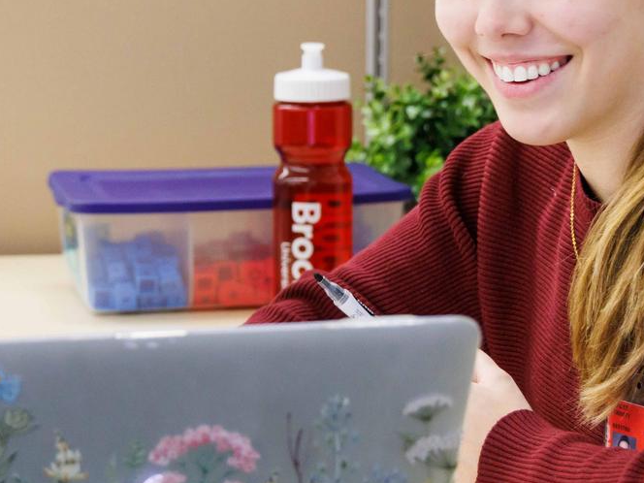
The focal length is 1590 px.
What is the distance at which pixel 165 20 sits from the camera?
174 cm

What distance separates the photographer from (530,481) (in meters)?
0.97

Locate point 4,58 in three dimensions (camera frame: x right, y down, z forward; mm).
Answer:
(-348, -200, 1716)

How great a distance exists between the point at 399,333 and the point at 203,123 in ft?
3.63

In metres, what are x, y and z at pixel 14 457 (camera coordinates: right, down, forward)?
(-0.13, 0.09, 0.67)

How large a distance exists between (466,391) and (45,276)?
3.27 feet

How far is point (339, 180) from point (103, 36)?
0.41m

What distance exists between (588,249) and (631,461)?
0.20 m

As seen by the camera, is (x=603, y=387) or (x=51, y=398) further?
(x=603, y=387)

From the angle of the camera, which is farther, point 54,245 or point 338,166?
point 54,245

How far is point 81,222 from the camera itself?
58.9 inches

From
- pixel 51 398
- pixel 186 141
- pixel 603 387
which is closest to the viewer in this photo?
pixel 51 398

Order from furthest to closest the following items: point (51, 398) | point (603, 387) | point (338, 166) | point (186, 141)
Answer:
point (186, 141)
point (338, 166)
point (603, 387)
point (51, 398)

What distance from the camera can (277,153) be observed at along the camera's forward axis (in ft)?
5.70

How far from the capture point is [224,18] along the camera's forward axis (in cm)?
176

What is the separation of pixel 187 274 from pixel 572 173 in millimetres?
485

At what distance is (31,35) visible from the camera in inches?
67.6

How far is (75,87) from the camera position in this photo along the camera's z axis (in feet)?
5.70

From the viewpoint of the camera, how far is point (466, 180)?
1.26 meters

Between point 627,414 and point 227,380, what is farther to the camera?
point 627,414

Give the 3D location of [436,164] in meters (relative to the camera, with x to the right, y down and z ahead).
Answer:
(0.11, -0.08, 1.60)

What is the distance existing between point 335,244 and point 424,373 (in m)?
0.78

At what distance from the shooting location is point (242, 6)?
5.77 feet
